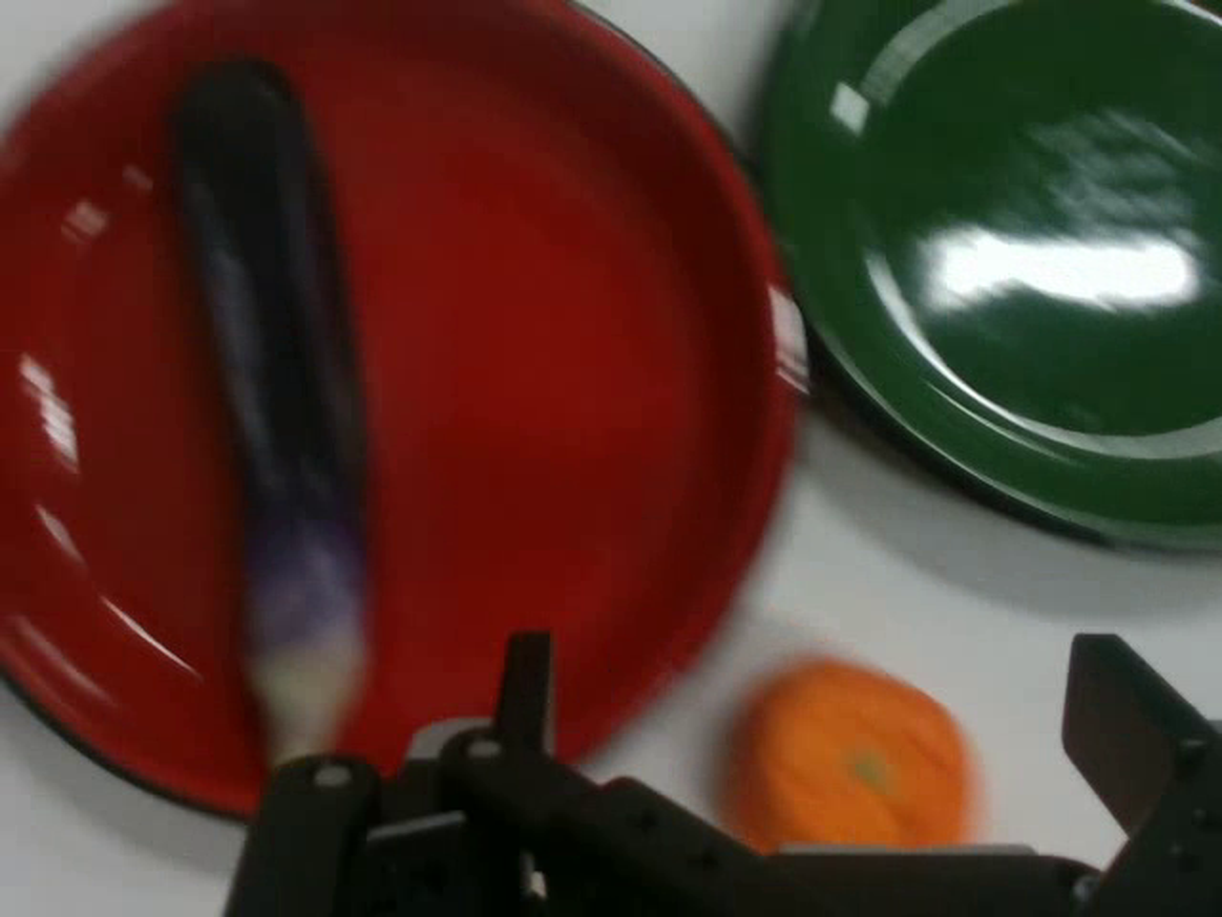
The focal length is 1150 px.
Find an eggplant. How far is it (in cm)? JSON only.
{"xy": [277, 421], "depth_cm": 31.2}
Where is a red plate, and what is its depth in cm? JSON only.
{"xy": [573, 383], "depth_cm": 34.1}
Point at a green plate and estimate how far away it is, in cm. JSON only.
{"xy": [1012, 249], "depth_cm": 35.2}
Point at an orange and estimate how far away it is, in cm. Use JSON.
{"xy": [852, 755], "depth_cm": 28.3}
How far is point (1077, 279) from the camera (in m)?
0.350
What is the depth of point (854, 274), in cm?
34.3
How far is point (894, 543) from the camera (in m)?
0.334
